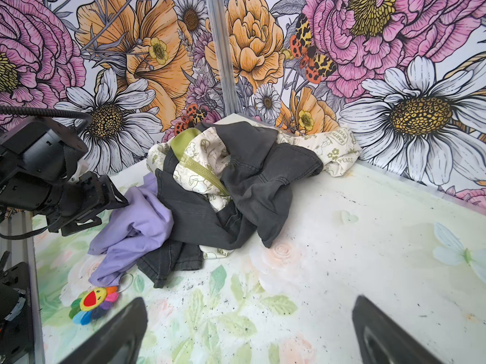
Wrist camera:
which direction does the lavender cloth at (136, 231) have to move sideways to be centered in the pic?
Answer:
right
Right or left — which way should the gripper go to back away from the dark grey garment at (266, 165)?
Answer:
left
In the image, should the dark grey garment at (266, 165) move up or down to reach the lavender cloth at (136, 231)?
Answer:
down
